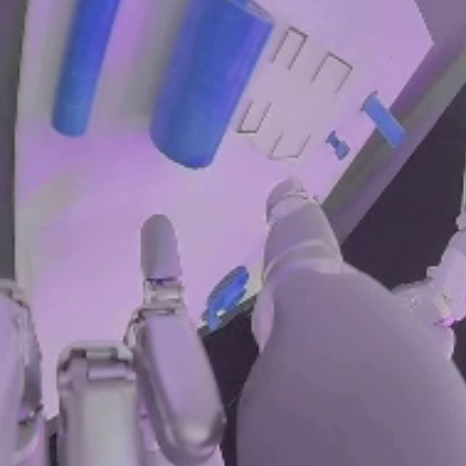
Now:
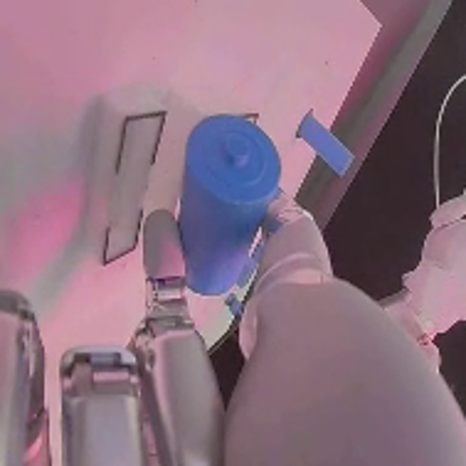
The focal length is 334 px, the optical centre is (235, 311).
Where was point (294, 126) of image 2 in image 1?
[360, 101]
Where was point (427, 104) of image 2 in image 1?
[461, 131]
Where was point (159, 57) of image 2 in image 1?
[304, 5]
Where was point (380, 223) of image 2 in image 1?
[407, 231]
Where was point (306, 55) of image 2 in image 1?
[380, 45]
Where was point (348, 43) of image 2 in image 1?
[408, 47]
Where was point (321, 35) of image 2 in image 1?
[391, 33]
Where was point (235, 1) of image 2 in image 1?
out of view
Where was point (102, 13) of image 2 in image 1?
out of view
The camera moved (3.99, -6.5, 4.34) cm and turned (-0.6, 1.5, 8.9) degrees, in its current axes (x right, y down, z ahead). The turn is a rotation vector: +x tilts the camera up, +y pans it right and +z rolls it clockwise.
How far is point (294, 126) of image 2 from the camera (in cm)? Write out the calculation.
Same point in image 1: (360, 101)
Lens distortion: too large to triangulate
Estimated depth ≈ 23.3 cm
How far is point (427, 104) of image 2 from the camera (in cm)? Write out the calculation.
Same point in image 1: (461, 131)
Lens distortion: too large to triangulate
Estimated depth ≈ 57.9 cm
